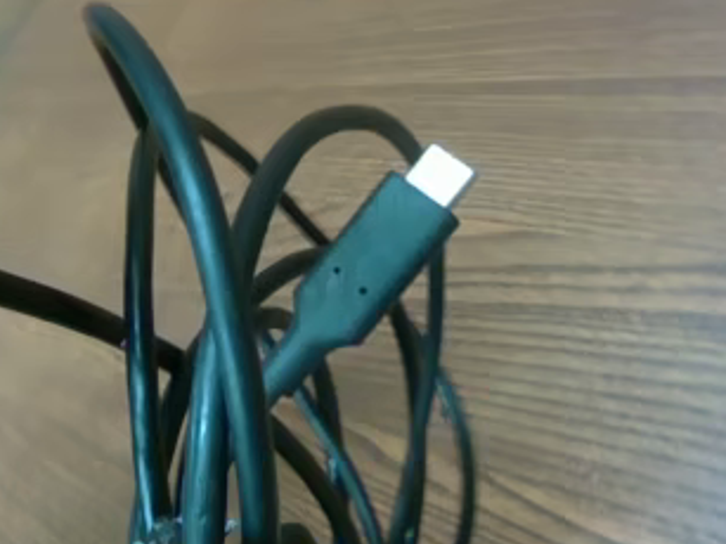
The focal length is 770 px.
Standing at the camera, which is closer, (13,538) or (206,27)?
(13,538)

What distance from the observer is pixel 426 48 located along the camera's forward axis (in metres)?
0.498

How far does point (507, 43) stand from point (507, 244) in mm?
137

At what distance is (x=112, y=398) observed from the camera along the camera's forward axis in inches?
19.68

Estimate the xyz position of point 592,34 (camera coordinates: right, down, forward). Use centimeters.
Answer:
(12.1, -12.8, 43.5)

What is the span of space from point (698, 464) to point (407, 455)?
0.116 m

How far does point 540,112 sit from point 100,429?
335 millimetres

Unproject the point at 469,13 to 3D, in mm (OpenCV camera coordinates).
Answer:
(64, -162, 493)

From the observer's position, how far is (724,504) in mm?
300

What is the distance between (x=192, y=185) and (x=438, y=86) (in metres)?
0.409

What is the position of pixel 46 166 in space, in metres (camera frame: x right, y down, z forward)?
(-0.304, -0.101, 0.702)

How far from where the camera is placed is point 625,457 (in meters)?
0.325

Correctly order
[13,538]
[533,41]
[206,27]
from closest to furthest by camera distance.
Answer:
[533,41]
[13,538]
[206,27]

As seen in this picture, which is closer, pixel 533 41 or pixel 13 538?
pixel 533 41

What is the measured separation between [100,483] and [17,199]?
1.153 ft

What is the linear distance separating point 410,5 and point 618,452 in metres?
0.329

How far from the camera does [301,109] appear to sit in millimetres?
535

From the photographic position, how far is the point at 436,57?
490mm

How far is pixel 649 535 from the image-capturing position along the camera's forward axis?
1.009 feet

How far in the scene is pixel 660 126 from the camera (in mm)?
387

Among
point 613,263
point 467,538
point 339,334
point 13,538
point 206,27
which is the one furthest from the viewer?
point 206,27

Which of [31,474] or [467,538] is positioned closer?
[467,538]

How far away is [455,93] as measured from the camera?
18.40 inches
